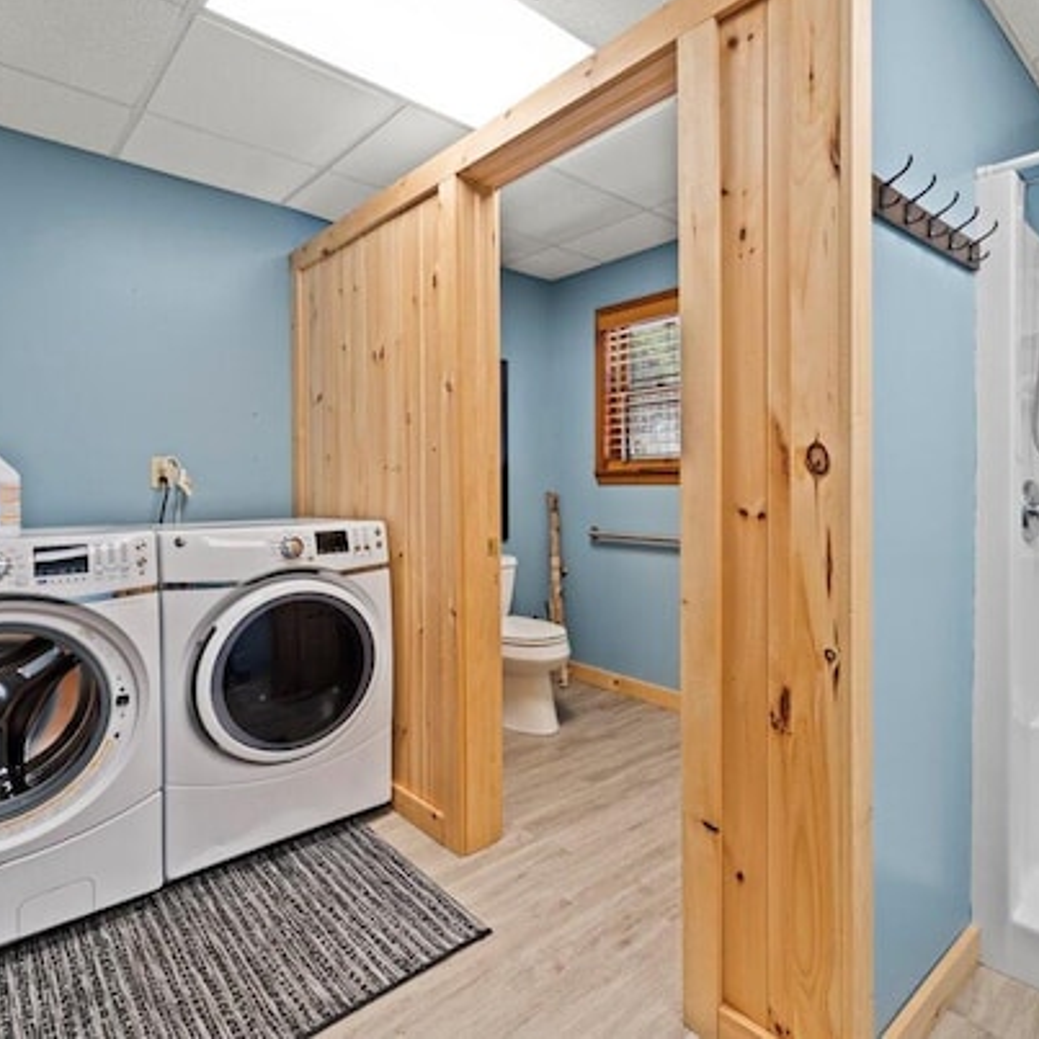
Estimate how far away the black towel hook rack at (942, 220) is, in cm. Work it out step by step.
Endpoints: (874, 175), (987, 257)
Actual size ~ 27.9 cm
Size in pixels = sqrt((987 - 874)**2 + (257 - 175)**2) = 140 px
Focal length ~ 660 px
Depth = focal length * actual size / size in pixels = 660 * 27.9 / 140 = 131.5 cm
